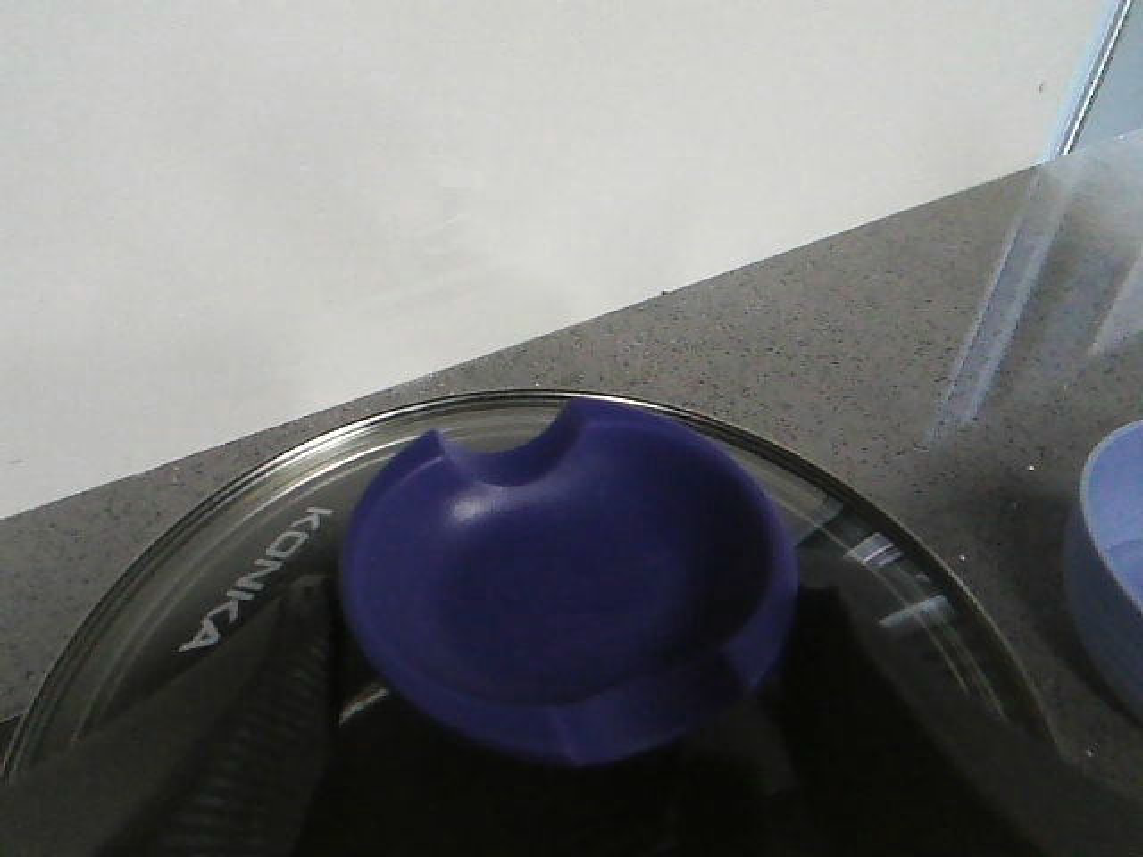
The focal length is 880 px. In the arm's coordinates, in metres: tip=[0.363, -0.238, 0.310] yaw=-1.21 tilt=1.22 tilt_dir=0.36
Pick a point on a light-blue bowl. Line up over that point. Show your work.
Light-blue bowl: pixel (1113, 584)
Where the gripper would land: (568, 656)
Offset right in the picture ≈ 0.187 m
Offset up in the picture ≈ 0.115 m
Picture right, in the arm's axes = (cos(yaw), sin(yaw)) = (cos(-1.21), sin(-1.21)) = (0.353, -0.936)
Picture up, in the arm's axes = (-sin(yaw), cos(yaw)) = (0.936, 0.353)
Move = offset right × picture right + offset up × picture up = 0.187 × (0.353, -0.936) + 0.115 × (0.936, 0.353) = (0.174, -0.134) m
Target = tip + move = (0.363, -0.238) + (0.174, -0.134) = (0.537, -0.372) m
Length of the move = √(0.174² + (-0.134)²) = 0.220 m
Lined up to begin with (within 0.02 m)? 0.220 ≥ 0.02, so no
